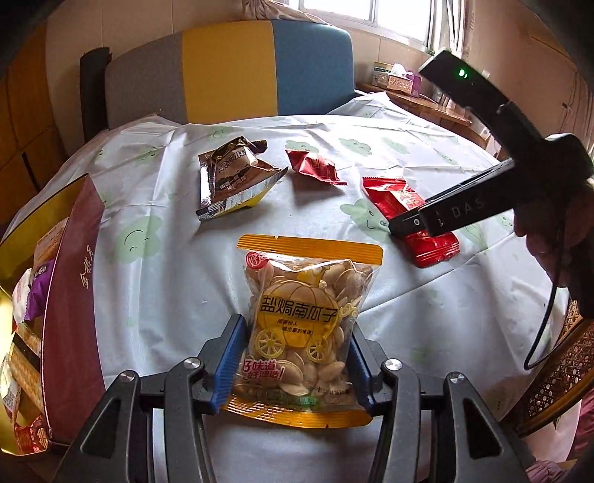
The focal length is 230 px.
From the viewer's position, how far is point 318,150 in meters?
0.29

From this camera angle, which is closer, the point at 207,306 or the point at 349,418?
the point at 349,418

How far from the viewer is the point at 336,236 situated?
17.7cm

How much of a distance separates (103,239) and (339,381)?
0.23 meters

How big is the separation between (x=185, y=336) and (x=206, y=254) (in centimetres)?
6.3

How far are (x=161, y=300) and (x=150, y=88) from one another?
0.98 m

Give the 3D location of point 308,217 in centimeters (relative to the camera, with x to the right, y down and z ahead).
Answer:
(1.4, -3.5, 19.0)

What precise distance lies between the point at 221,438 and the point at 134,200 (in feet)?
0.77

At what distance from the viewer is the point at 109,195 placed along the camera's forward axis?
8.62 inches

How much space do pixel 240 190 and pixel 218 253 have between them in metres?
0.05

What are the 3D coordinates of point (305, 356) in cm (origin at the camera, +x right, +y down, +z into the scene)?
(0.6, 4.4, 9.7)

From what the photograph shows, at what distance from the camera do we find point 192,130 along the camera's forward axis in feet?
1.10

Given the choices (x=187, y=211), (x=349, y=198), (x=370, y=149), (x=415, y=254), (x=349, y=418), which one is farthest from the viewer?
(x=370, y=149)

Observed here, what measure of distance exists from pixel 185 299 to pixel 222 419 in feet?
0.26

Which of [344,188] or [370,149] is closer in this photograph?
[344,188]

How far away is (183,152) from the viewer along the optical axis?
11.14 inches

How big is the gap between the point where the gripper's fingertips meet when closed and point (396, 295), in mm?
72

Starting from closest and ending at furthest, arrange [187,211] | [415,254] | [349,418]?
[349,418] → [415,254] → [187,211]

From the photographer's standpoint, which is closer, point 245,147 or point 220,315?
point 220,315

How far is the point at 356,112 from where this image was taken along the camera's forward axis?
77.9 centimetres

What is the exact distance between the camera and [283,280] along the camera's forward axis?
0.11 metres

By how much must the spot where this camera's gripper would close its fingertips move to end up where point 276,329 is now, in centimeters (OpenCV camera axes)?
(-0.7, -0.3, -3.0)

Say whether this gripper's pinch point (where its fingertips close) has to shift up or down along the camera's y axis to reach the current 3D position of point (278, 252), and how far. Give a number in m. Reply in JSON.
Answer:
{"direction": "up", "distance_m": 0.038}

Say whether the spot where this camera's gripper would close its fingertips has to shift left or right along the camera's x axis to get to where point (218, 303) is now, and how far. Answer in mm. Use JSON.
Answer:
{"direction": "left", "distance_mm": 45}

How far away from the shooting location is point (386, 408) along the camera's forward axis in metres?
0.06

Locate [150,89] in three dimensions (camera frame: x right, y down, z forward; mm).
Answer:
(-568, -683, 597)

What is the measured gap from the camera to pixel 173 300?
0.447ft
